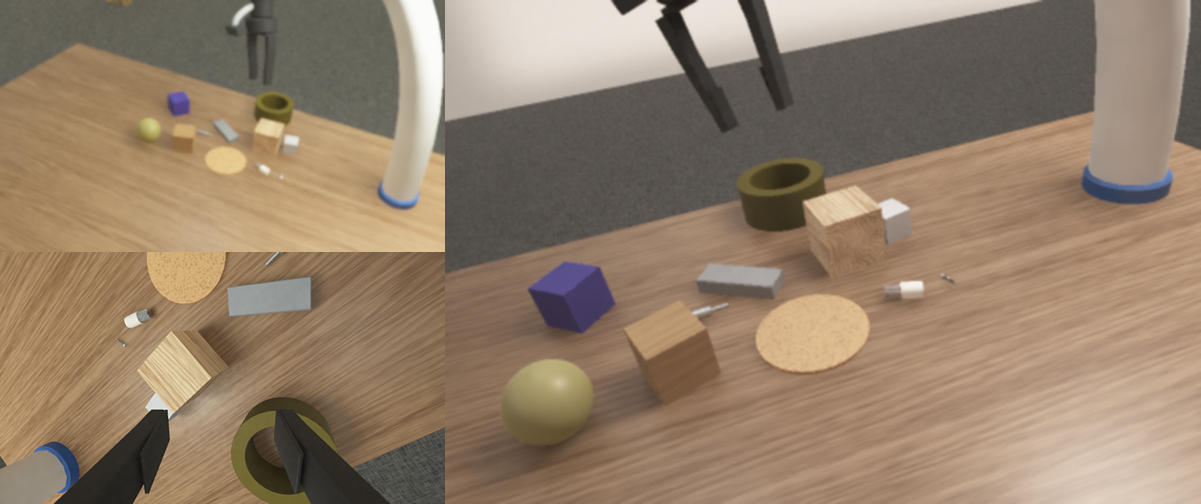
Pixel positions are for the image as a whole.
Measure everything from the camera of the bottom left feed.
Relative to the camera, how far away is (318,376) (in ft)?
0.831

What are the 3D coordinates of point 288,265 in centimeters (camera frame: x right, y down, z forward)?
(6.8, -11.6, 24.1)

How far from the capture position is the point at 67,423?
1.284 ft

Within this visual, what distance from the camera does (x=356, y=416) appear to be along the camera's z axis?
0.820 feet

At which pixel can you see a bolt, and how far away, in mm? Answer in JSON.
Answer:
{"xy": [121, 343], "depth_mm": 320}

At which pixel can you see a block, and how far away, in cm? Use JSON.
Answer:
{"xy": [270, 297], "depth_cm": 23.7}

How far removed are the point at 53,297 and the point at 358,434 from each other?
0.448 metres

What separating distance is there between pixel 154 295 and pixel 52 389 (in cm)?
25.0

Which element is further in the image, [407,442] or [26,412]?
[26,412]

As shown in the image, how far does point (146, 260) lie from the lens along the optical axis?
28.8 centimetres

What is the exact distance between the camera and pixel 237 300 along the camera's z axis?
247 mm

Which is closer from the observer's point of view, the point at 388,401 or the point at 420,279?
the point at 420,279

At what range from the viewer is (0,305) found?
38.4cm

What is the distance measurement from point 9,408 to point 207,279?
0.448m

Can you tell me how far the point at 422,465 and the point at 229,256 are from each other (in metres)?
1.045

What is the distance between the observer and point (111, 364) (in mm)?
338

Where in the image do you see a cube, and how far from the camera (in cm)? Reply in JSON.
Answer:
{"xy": [181, 368], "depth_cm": 23.4}

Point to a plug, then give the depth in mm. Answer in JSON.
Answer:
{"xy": [138, 318], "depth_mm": 294}

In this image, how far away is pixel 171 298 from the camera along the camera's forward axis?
28.4cm

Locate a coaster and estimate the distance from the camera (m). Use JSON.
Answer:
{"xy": [186, 274], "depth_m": 0.272}

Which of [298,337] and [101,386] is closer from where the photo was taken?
[298,337]

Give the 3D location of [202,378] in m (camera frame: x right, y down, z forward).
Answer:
(-0.020, 0.000, 0.229)
